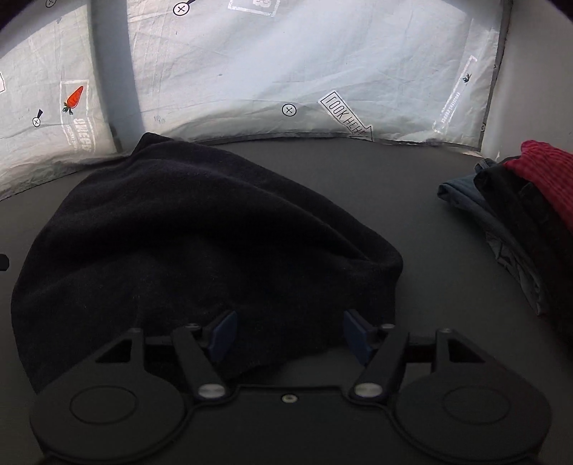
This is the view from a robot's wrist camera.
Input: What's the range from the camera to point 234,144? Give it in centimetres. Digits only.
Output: 48.8
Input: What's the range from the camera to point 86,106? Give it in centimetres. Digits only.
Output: 35.7
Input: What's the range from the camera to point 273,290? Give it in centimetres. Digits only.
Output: 24.2
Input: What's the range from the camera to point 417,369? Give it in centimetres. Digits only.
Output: 19.0
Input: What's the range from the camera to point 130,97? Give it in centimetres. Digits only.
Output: 37.6
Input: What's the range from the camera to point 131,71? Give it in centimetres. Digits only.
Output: 33.9
